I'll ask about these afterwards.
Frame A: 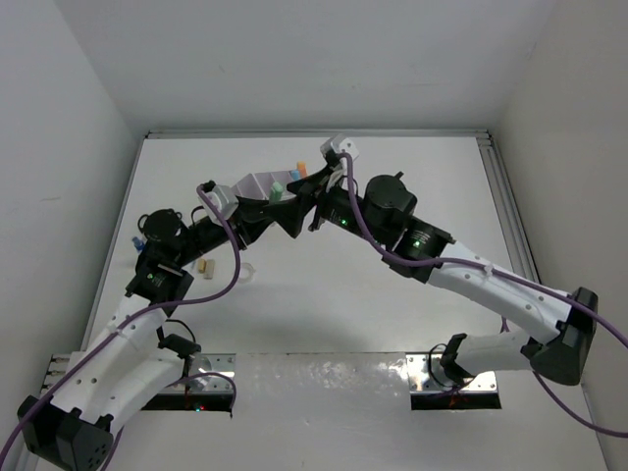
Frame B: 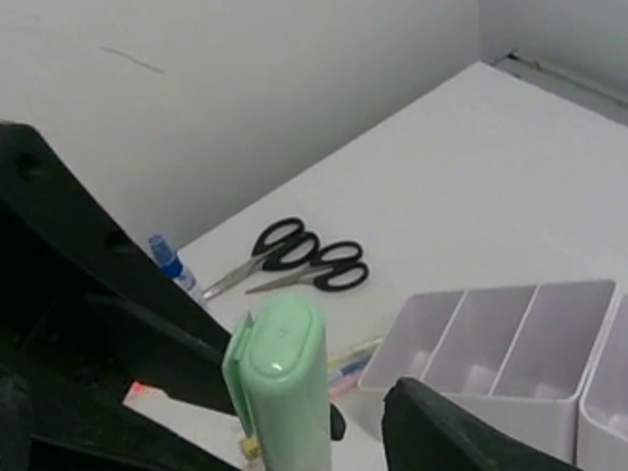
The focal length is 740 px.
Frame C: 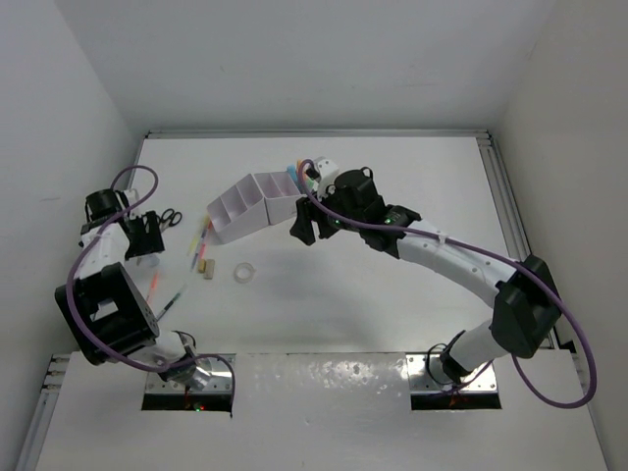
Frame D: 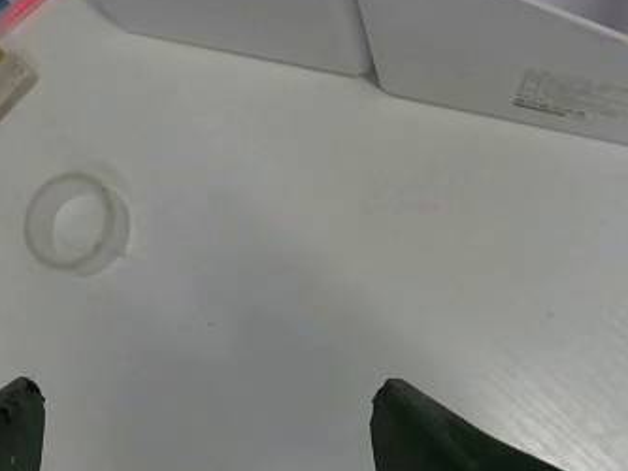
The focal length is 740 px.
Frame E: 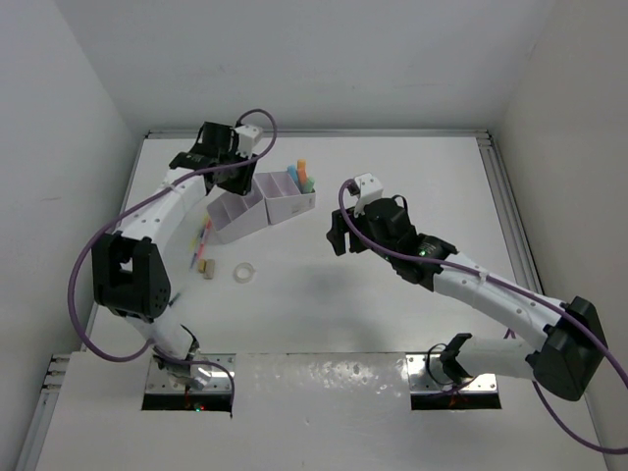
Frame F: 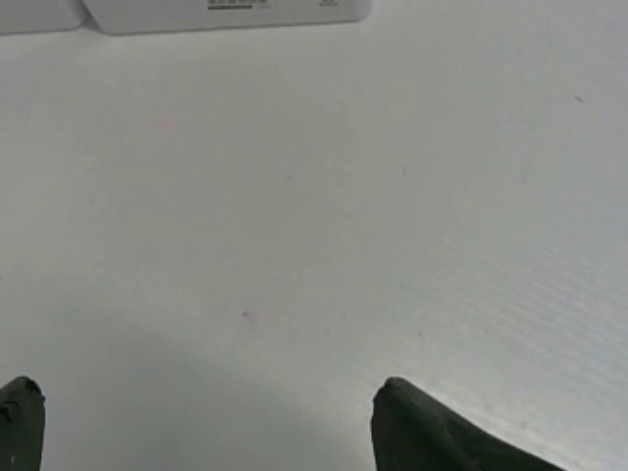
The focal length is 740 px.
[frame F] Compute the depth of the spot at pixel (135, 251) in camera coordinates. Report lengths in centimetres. 35.3 cm
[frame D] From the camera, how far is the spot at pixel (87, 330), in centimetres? 36.4 cm
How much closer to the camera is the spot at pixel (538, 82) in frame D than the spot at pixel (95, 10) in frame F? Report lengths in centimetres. 5.6 cm
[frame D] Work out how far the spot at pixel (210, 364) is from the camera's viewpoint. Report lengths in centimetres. 35.0 cm
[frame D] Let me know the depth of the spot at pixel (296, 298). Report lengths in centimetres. 35.0 cm
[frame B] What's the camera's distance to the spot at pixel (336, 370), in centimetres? 61.8 cm
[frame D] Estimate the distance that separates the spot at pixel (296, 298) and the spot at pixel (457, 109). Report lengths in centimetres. 11.5 cm
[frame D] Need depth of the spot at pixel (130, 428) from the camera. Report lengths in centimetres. 34.8 cm
